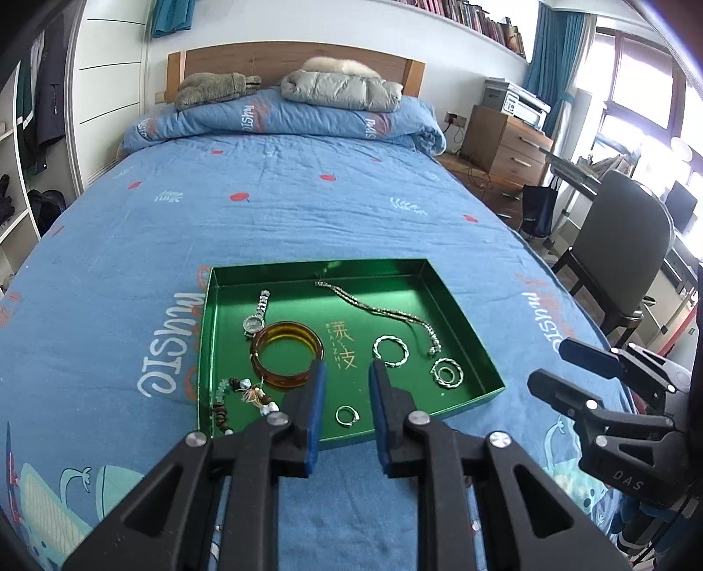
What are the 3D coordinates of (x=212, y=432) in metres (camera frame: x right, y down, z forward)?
(-0.120, 0.120, 0.195)

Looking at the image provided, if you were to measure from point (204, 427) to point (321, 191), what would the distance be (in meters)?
0.54

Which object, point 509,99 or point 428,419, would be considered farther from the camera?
point 509,99

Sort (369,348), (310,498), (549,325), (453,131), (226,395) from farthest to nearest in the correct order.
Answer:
1. (453,131)
2. (549,325)
3. (369,348)
4. (226,395)
5. (310,498)

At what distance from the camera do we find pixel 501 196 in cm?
151.0

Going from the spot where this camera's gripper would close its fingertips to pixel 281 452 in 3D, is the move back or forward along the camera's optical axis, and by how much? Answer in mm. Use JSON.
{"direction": "back", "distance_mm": 65}

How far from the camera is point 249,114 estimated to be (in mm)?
904

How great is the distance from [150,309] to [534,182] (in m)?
2.15

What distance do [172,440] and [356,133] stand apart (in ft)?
4.07

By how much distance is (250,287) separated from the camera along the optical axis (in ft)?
1.08

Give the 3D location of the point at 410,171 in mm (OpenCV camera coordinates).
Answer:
(220, -438, 860)

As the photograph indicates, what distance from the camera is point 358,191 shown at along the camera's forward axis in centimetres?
62.6

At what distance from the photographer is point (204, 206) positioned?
47.2 cm

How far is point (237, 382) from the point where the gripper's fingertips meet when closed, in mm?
152

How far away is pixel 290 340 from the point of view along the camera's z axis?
0.939 feet

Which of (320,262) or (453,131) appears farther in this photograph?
(453,131)

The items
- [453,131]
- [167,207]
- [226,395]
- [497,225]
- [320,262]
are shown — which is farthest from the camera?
[453,131]

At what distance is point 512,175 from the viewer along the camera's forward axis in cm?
142.5

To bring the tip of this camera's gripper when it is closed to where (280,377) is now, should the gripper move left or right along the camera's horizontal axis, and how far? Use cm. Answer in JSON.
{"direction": "left", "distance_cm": 6.3}

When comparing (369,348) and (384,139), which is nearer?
(369,348)

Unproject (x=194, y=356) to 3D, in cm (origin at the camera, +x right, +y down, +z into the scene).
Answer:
(-16.4, 6.5, 25.1)

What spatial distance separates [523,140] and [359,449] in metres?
1.88

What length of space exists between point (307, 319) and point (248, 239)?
0.19 metres

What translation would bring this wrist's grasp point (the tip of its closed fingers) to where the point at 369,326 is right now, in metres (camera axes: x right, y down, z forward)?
(0.026, 0.001, 0.189)

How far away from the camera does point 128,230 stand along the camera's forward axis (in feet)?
1.28

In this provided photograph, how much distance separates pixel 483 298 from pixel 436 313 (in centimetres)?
11.4

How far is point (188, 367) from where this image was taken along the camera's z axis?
0.790 feet
